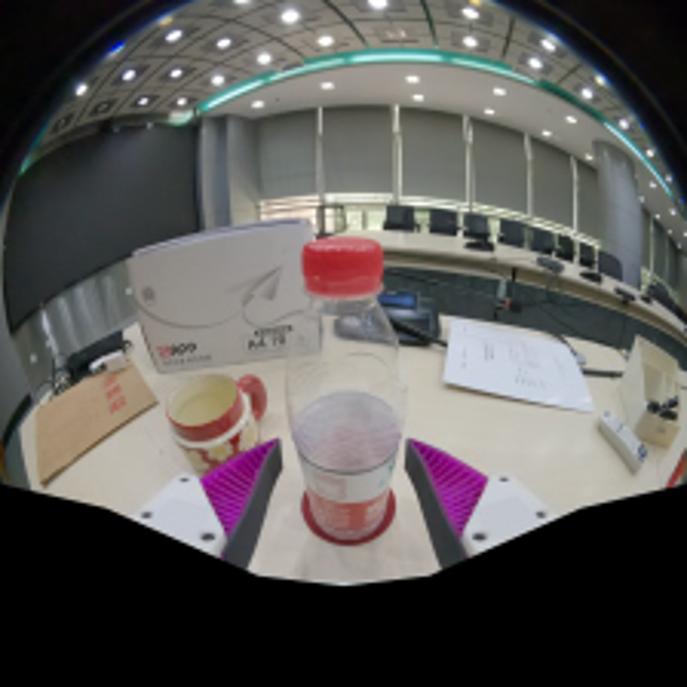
Operator: What's the depth of the red cap located at (341, 268) in this frame, in cm?
Robot: 9 centimeters
Operator: What's the as-the-crow-flies distance from the red cap located at (341, 268) to point (167, 161), in cm?
Robot: 439 centimeters
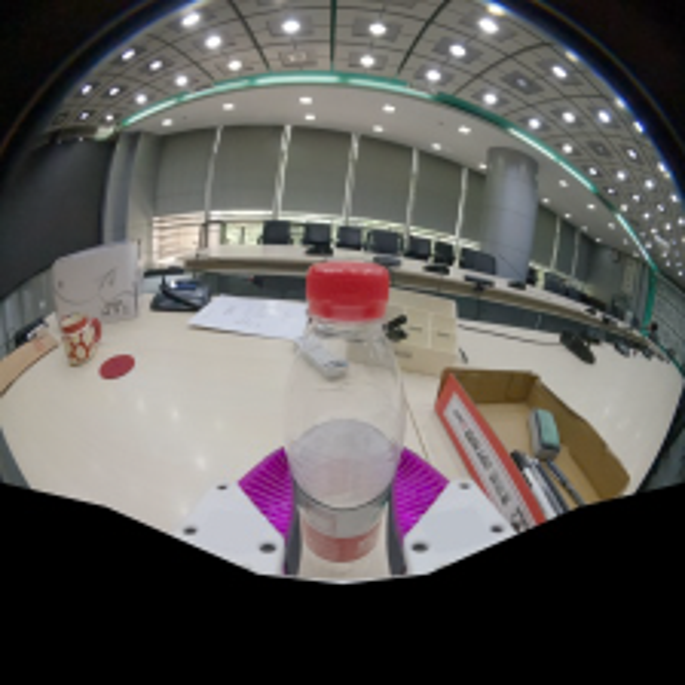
Operator: What's the depth of the small red disc located at (117, 368) in this frame, in cm?
Robot: 37 centimeters
Operator: What's the as-the-crow-flies distance from point (454, 197) to the beige table located at (200, 414), in cm?
Robot: 657 centimeters
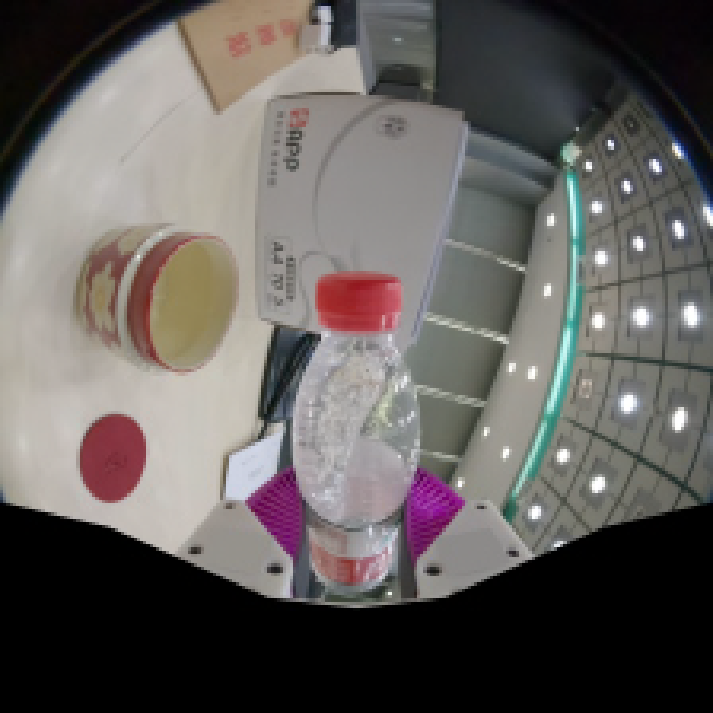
Operator: What's the depth of the red-lidded jar located at (160, 288) in this frame, in cm?
Robot: 11 centimeters
Operator: What's the as-the-crow-flies distance from the red-lidded jar located at (160, 288) to the white box located at (358, 198), in cm?
Robot: 22 centimeters
